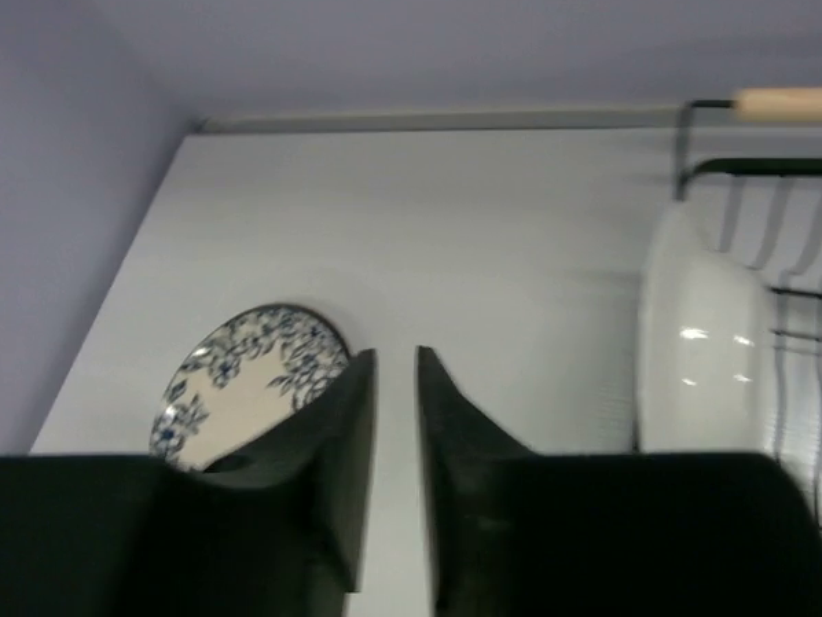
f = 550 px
Estimate the left/right move needed to align the gripper with the plain white plate at <694, 344>. Answer in millimetres. Number only. Positive means right. 145
how far do I still have to push forward to be even with the plain white plate at <694, 344>
Answer in millimetres. Number only. 71
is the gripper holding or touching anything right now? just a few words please nothing clearly held, jaws look open
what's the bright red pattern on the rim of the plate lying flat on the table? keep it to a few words it's not red, it's a dark floral pattern
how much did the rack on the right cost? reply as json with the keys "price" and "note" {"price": null, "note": "can't tell the price from a photo"}
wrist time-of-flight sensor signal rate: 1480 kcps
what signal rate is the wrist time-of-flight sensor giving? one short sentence the wrist time-of-flight sensor's signal rate is 1480 kcps.
